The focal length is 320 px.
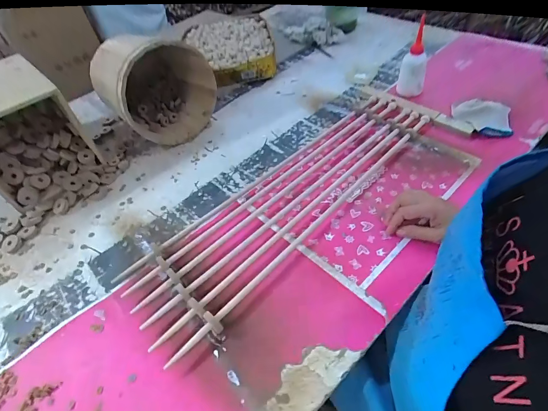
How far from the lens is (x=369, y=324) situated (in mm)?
451

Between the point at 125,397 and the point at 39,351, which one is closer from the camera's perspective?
the point at 125,397

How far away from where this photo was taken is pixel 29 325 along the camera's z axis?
0.505m

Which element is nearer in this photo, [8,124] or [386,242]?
[386,242]

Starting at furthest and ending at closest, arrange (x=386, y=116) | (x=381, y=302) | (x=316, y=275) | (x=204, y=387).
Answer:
(x=386, y=116)
(x=316, y=275)
(x=381, y=302)
(x=204, y=387)

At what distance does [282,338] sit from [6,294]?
48.7cm

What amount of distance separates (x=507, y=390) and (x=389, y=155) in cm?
50.7

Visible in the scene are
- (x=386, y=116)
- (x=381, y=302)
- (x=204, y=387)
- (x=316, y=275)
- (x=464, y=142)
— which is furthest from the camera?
(x=386, y=116)

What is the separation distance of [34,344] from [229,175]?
438 millimetres

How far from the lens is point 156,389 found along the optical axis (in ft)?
1.391

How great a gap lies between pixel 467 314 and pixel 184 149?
67.2cm

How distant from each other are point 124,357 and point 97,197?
0.367 m

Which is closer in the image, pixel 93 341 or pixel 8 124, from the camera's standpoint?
pixel 93 341

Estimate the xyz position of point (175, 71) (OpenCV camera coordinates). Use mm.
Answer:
(-270, -369, 870)

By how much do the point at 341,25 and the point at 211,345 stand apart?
3.201ft

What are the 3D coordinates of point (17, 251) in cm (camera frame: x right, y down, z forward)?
(-49.4, 8.9, 60.9)

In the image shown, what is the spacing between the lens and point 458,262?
1.007ft

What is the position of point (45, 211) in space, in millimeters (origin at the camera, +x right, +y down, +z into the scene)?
(-478, 13, 663)

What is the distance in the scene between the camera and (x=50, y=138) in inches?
27.64

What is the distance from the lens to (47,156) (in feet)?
2.285

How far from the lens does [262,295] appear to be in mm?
491

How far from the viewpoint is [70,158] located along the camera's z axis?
710 mm

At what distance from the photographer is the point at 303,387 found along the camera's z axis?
0.405 m
